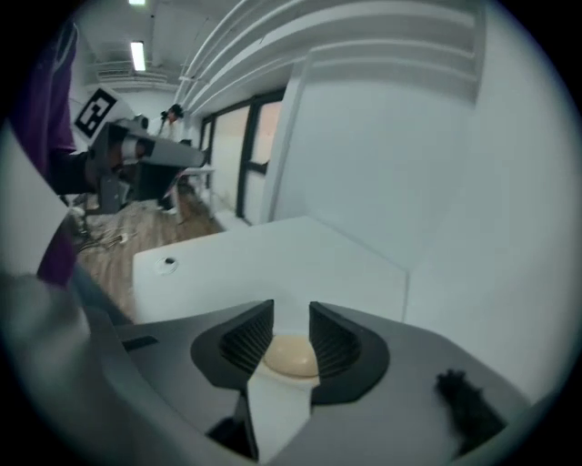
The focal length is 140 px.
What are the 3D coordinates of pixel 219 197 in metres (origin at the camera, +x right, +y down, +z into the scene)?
(-1.410, -0.667, 2.438)

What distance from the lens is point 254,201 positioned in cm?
173.1

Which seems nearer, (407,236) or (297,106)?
(407,236)

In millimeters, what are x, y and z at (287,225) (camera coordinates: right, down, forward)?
(-22, -30, 651)

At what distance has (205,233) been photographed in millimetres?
1505

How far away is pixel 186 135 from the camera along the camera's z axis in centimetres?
249.1

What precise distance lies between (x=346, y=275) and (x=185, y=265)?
47.7 centimetres

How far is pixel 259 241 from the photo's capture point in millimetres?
484

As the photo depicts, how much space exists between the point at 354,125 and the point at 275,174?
0.583 metres

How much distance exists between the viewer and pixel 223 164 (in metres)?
2.114

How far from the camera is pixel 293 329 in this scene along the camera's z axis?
24.7cm

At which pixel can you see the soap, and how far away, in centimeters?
[291,355], 18.4 centimeters

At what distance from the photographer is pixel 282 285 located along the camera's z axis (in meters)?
0.339

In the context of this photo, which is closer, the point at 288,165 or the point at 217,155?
the point at 288,165

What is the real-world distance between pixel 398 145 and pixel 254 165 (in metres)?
1.486

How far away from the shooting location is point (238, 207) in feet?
6.310

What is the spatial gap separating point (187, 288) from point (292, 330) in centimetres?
24.7

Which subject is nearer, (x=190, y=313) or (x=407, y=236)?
(x=190, y=313)
